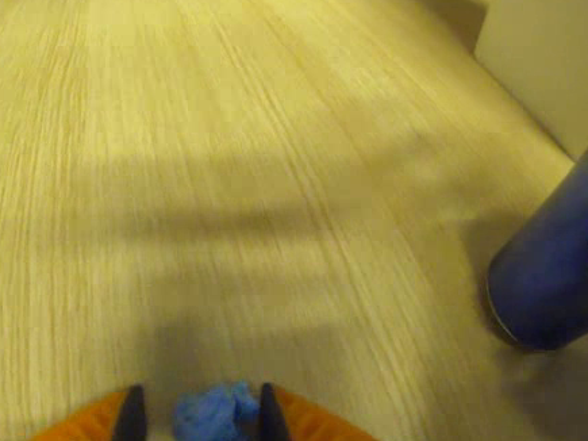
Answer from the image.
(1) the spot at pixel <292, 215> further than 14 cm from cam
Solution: Yes.
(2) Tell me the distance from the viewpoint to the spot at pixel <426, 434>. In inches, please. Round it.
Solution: Approx. 6 in.
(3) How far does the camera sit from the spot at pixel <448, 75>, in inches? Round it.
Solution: Approx. 13 in.
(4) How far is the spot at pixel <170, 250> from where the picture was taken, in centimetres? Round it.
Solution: Approx. 19 cm.
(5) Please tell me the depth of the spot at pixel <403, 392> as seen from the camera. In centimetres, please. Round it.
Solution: Approx. 17 cm.
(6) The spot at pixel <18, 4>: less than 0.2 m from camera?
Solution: No.
